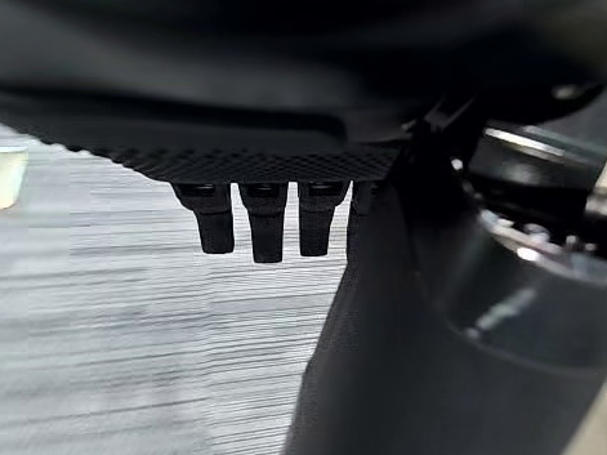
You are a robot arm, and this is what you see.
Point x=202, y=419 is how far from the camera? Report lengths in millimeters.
576 mm.
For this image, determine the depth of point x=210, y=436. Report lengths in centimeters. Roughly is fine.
57 cm.
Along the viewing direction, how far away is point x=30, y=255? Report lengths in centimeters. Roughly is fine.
63 cm.
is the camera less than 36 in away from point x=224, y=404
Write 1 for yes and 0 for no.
1
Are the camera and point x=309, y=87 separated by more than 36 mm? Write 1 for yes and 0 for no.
1
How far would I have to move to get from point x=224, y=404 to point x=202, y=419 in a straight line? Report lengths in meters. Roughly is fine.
0.04 m.
